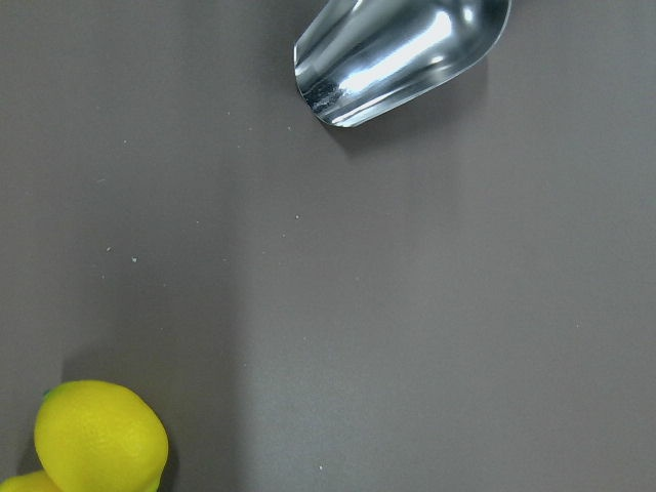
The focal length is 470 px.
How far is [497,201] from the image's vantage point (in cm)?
34.3

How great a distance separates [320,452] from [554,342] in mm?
189

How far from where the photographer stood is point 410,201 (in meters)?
0.341

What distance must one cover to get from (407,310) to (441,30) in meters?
0.193

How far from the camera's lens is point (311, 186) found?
0.338m

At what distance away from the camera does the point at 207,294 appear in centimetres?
33.8

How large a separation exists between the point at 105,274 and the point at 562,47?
365 mm

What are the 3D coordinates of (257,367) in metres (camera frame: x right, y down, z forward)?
(-0.051, 0.088, 0.341)

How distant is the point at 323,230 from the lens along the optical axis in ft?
1.113

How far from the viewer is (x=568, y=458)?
0.351 metres

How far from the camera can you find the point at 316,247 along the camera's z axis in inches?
13.37

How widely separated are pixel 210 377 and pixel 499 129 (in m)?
0.274

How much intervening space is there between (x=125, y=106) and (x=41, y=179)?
0.258 ft

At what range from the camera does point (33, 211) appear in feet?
1.091

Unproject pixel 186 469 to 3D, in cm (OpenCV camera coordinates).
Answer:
(-10.3, 16.2, 34.1)

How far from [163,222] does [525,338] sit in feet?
0.900

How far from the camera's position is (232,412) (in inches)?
13.42

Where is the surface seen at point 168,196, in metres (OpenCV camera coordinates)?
(-0.114, -0.034, 0.335)
